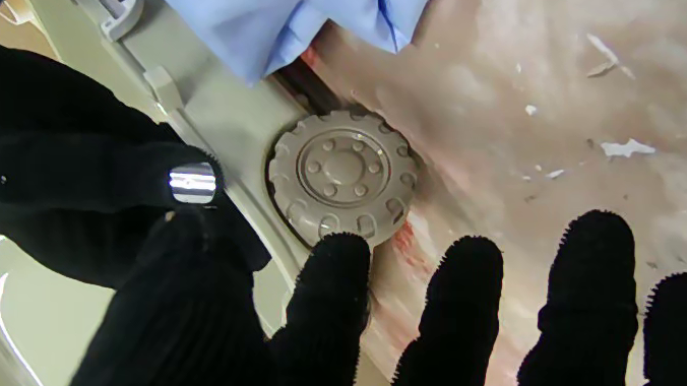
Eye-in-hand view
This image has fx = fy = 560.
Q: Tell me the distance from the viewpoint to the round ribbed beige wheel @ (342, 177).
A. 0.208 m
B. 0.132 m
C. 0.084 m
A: A. 0.208 m
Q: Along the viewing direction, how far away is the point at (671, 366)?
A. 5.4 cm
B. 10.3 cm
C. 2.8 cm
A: B. 10.3 cm
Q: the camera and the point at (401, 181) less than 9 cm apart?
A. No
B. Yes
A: A. No
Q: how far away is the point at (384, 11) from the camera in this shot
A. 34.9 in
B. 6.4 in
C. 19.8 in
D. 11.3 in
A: B. 6.4 in
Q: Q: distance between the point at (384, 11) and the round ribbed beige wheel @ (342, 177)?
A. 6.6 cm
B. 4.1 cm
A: A. 6.6 cm
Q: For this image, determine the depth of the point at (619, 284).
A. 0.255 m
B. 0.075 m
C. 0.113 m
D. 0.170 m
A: C. 0.113 m
